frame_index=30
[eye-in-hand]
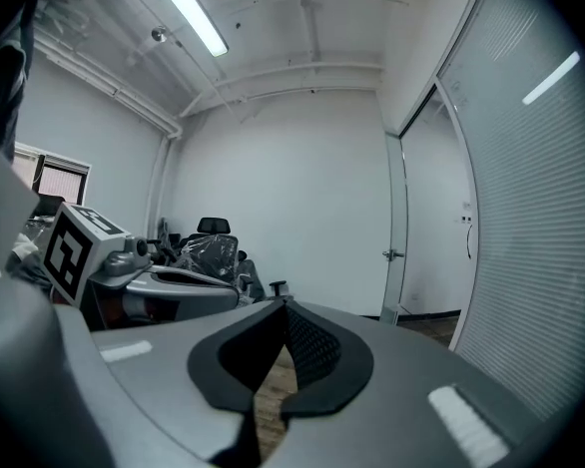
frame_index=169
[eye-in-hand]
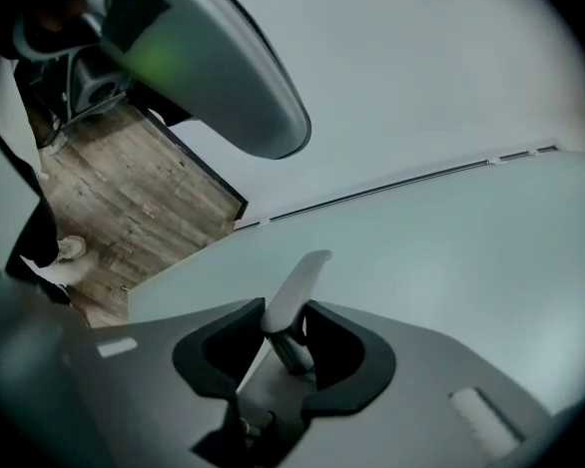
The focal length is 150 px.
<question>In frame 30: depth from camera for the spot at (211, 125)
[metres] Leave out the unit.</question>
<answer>1.96</answer>
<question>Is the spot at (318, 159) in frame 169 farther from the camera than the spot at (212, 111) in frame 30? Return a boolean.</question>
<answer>false</answer>
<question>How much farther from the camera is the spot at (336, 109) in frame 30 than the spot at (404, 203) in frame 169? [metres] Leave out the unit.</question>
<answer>1.11</answer>
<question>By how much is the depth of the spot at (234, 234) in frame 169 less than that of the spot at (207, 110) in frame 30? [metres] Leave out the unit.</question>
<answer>0.95</answer>
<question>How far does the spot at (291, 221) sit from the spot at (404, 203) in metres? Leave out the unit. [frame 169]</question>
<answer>0.55</answer>
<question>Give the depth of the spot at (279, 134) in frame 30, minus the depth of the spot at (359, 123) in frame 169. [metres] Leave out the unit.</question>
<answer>1.24</answer>
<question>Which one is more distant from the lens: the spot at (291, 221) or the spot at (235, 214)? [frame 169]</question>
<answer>spot at (235, 214)</answer>
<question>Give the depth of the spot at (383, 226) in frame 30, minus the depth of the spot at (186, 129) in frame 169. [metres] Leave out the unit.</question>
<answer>0.78</answer>
